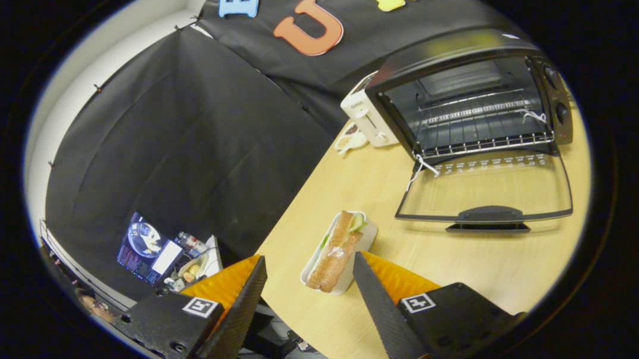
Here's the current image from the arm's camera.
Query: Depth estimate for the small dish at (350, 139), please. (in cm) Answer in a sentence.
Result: Relative to the camera, the small dish at (350, 139) sits at a depth of 57.6 cm.
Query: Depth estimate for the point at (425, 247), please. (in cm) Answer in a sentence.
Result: Relative to the camera, the point at (425, 247) sits at a depth of 20.9 cm.
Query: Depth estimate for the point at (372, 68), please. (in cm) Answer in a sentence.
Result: Relative to the camera, the point at (372, 68) sits at a depth of 59.5 cm.
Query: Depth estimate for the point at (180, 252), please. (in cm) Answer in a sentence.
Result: Relative to the camera, the point at (180, 252) sits at a depth of 61.5 cm.
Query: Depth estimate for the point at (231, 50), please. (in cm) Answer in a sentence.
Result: Relative to the camera, the point at (231, 50) sits at a depth of 74.8 cm.
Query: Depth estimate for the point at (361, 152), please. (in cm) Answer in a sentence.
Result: Relative to the camera, the point at (361, 152) sits at a depth of 51.6 cm.
